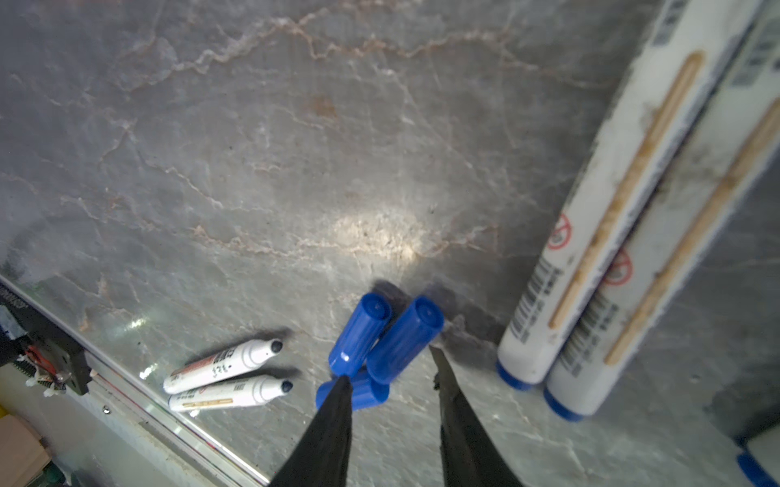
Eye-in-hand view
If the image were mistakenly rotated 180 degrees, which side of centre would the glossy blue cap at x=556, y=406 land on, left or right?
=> left
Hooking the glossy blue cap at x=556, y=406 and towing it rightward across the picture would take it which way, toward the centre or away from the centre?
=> away from the centre
